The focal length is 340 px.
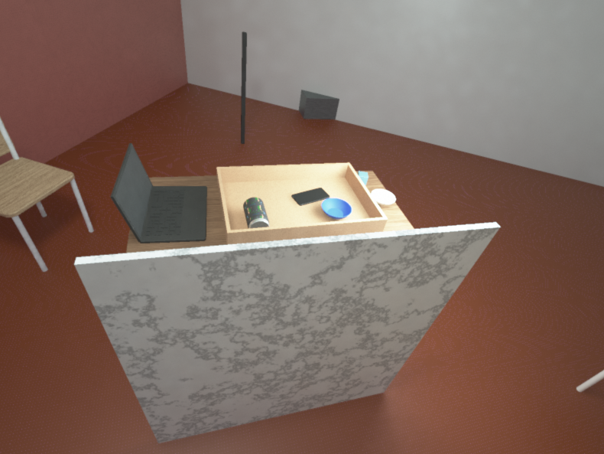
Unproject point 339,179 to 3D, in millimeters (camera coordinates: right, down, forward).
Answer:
(178, -222, 1579)

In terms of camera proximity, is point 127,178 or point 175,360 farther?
point 127,178

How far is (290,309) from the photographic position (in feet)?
3.31

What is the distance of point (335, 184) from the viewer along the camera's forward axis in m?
1.54

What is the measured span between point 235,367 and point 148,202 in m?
0.68

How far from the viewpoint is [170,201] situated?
128.7 cm

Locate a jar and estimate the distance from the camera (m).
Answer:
[255, 213], 1.199 m

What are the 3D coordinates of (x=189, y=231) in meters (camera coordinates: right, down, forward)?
(-0.396, 0.016, 1.183)

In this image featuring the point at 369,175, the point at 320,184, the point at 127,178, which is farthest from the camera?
the point at 369,175

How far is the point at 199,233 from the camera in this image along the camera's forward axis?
3.886ft

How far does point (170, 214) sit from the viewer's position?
123.3 cm

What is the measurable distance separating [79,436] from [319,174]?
1541 mm

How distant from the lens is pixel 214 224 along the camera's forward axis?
1.24 meters

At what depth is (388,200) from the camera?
150.3cm

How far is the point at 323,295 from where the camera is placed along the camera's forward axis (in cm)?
100.1

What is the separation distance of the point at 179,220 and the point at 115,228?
1439mm

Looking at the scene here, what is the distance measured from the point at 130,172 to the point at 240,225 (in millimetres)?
413

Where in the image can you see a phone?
(310, 196)

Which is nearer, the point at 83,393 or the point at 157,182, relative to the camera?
the point at 157,182

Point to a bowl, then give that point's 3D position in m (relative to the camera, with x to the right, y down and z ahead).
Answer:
(383, 197), at (0.366, -0.134, 1.516)
